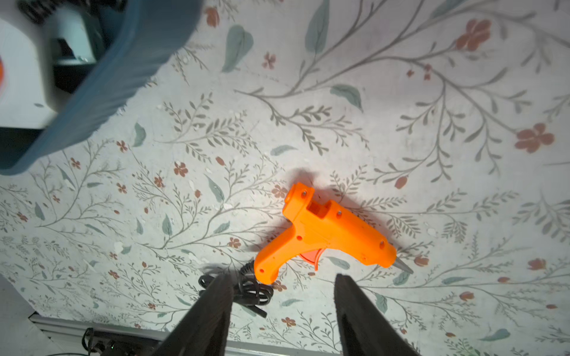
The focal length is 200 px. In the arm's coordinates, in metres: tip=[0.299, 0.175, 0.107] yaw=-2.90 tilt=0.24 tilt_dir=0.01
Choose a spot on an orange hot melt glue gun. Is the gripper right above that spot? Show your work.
Orange hot melt glue gun: pixel (325, 226)
Going straight down, the gripper lands at: (306, 200)
Gap right in the picture ~ 0.018 m
Gap up in the picture ~ -0.020 m
Picture right, in the arm's axes = (cos(yaw), sin(yaw)) = (cos(-2.90), sin(-2.90)) = (-0.971, -0.239)
Picture up, in the arm's axes = (-sin(yaw), cos(yaw)) = (0.239, -0.971)
Move = gap right * picture right + gap up * picture up = 0.018 * (-0.971, -0.239) + (-0.020) * (0.239, -0.971) = (-0.022, 0.015) m
Goal = tip + move = (0.299, 0.175) + (-0.022, 0.015) = (0.277, 0.190) m
Distance to move = sqrt((-0.022)**2 + 0.015**2) = 0.027 m
Lined up (within 0.02 m)? 0.027 >= 0.02, so no
